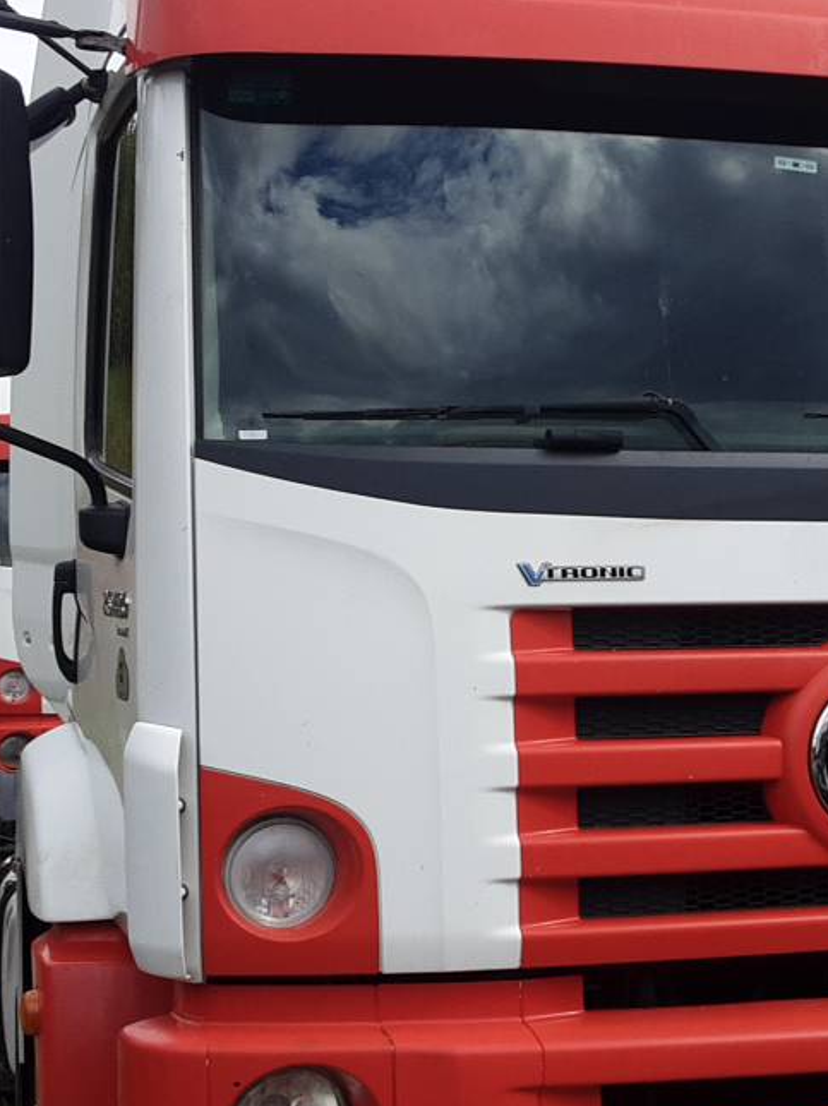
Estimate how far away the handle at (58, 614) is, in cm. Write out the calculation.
Opposite edges: (67, 560), (67, 682)
Actual size: about 25.1 cm
Size in pixels = 682 - 560 = 122 px
Focal length: about 2000 px
Depth = focal length * actual size / size in pixels = 2000 * 25.1 / 122 = 411.5 cm
